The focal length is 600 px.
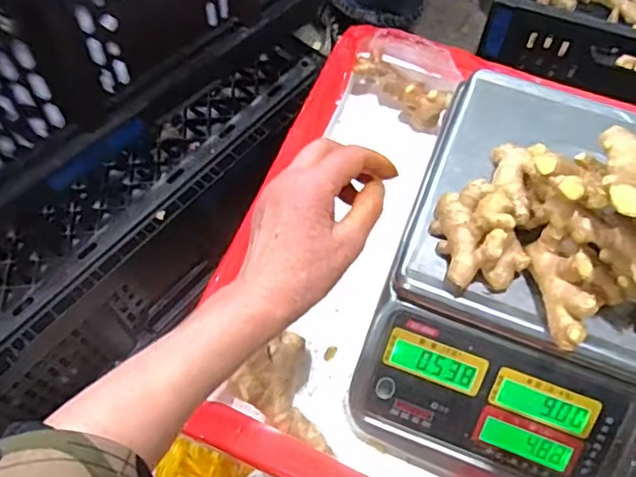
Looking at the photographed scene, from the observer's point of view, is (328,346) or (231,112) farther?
(231,112)

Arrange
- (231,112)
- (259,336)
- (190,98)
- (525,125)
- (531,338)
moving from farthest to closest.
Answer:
(231,112)
(190,98)
(525,125)
(531,338)
(259,336)

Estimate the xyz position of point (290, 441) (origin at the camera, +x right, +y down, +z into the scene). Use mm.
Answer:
(-21, 158, 467)

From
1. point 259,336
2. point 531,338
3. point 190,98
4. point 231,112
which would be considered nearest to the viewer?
point 259,336

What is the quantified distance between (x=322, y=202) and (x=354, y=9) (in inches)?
22.98

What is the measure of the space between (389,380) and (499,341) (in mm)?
89

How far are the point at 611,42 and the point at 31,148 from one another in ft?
2.21

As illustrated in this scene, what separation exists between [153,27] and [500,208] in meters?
0.33

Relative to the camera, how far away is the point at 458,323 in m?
0.44

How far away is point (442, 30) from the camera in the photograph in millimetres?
1026

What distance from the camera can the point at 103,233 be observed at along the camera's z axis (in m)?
0.61

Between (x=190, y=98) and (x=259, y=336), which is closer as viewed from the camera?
(x=259, y=336)

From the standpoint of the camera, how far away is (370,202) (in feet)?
1.24

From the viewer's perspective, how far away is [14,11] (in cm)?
40.9

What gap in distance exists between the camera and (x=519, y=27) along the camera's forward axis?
2.559 ft

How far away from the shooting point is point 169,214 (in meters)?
0.63

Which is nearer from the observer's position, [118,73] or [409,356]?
[409,356]

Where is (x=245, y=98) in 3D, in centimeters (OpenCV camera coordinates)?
(-8.3, -16.1, 69.2)

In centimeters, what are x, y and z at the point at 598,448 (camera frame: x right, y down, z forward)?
(20.3, 15.2, 43.4)

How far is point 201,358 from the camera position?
12.19 inches

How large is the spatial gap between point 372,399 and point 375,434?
3.0cm

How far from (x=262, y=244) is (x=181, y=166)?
0.32 metres

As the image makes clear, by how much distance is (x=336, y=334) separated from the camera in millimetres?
538
